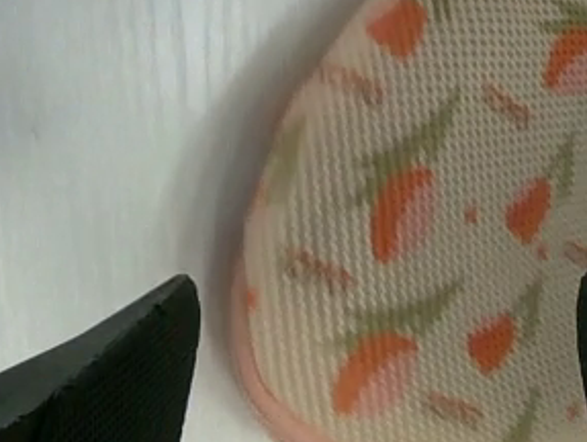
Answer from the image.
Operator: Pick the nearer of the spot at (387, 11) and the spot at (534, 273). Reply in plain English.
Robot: the spot at (387, 11)
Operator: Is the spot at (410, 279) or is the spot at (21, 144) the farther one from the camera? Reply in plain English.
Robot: The spot at (410, 279) lies farther out.
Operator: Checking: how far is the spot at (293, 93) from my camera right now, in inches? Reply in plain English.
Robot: It's 9.3 inches away.
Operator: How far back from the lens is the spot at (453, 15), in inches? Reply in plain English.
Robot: 8.8 inches from the camera.
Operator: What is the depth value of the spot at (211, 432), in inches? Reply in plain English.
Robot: Around 9.7 inches.
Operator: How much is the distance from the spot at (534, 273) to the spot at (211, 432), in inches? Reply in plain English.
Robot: I get 4.7 inches.
